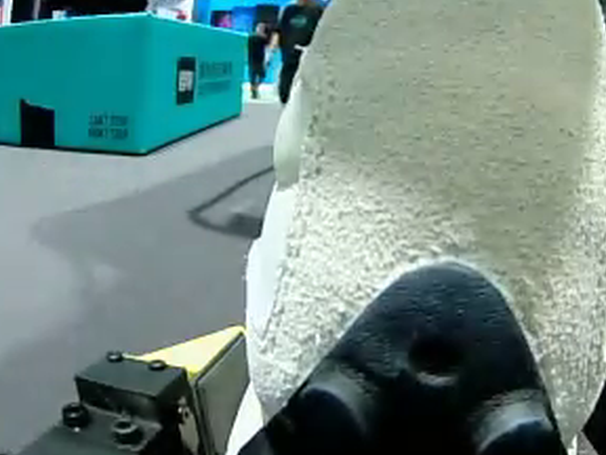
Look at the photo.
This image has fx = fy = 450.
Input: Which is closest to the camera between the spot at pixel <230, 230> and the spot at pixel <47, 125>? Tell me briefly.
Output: The spot at pixel <230, 230> is closest.
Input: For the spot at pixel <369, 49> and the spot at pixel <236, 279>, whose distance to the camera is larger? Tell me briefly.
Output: The spot at pixel <236, 279>, I'd say.
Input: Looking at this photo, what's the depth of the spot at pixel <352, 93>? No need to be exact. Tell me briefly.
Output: That's 3 in.
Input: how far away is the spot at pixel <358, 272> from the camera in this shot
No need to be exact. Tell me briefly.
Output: Somewhere near 3 in.
